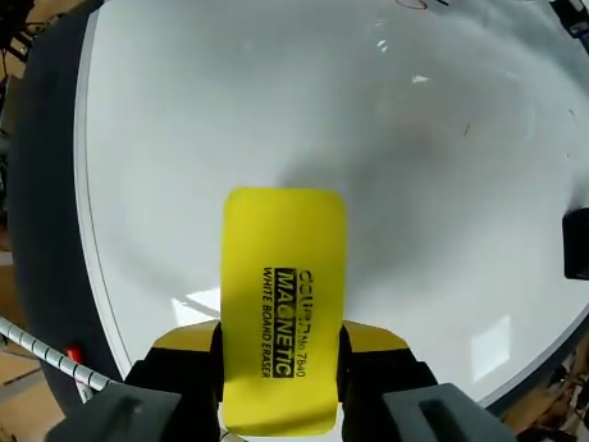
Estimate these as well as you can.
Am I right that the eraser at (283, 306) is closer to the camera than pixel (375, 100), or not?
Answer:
Yes.
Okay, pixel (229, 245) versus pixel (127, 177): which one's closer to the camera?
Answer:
pixel (229, 245)
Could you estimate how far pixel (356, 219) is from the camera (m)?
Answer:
0.184
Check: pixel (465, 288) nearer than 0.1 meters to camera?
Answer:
No.
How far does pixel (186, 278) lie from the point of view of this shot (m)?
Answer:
0.181
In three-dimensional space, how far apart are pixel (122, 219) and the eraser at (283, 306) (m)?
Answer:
0.163
